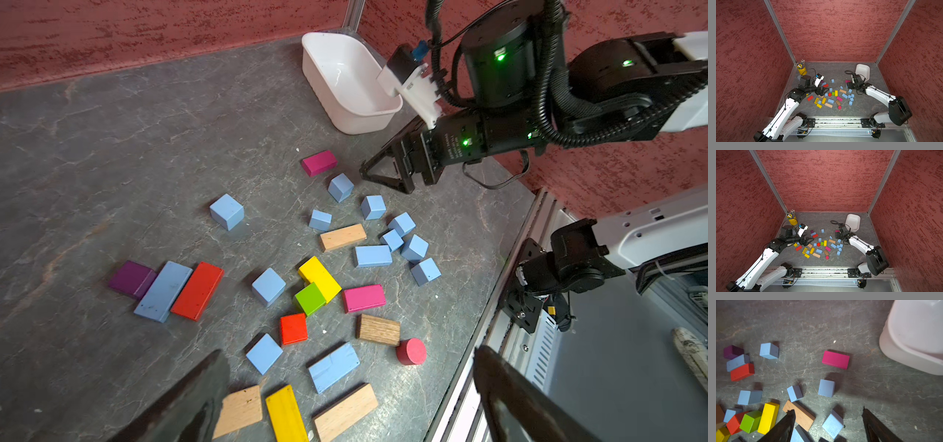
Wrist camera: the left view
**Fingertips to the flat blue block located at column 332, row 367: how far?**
roughly 24.0cm

